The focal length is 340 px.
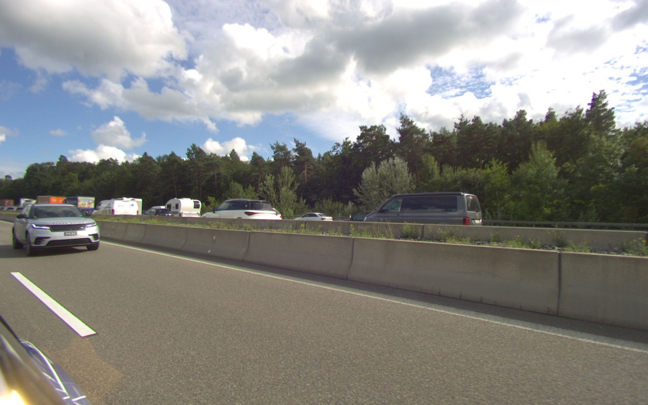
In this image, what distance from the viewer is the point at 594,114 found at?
46.1 m

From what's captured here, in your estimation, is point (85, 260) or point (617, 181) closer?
point (85, 260)

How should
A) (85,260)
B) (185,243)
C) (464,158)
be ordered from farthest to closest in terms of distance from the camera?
(464,158) > (185,243) > (85,260)

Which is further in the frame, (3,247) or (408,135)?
(408,135)

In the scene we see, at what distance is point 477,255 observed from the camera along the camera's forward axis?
536 cm

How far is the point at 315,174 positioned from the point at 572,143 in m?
47.1

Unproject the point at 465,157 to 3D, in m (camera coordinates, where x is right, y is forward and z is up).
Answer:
(23.55, 56.49, 7.29)

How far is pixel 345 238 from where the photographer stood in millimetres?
7050

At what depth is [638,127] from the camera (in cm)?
4723

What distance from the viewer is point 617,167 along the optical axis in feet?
87.5

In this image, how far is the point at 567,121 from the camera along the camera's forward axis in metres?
48.7

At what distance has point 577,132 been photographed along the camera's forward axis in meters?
47.1

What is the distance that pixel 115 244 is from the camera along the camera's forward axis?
1421cm

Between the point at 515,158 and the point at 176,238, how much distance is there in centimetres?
5676

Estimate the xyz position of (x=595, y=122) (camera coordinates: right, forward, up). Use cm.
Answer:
(3662, 4614, 1052)

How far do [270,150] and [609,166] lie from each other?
6300 centimetres

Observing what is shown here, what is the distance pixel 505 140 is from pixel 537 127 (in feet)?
16.7

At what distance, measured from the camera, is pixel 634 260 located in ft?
13.8

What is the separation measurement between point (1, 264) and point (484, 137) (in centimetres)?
5416

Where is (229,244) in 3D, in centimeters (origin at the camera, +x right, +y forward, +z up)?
(-274, 977, -117)

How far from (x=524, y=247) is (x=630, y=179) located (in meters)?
28.0

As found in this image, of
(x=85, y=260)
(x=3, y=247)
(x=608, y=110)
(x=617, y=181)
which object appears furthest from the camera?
(x=608, y=110)

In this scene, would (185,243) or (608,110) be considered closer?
(185,243)
